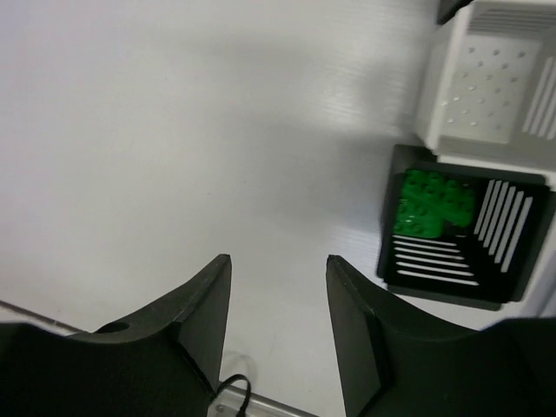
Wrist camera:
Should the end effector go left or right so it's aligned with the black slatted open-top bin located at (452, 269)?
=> right
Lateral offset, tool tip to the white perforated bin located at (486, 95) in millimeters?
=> right: 159
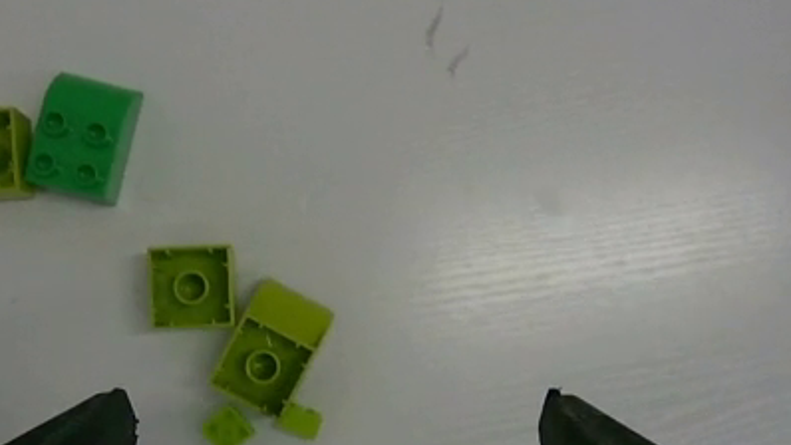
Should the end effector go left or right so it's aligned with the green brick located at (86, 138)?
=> left
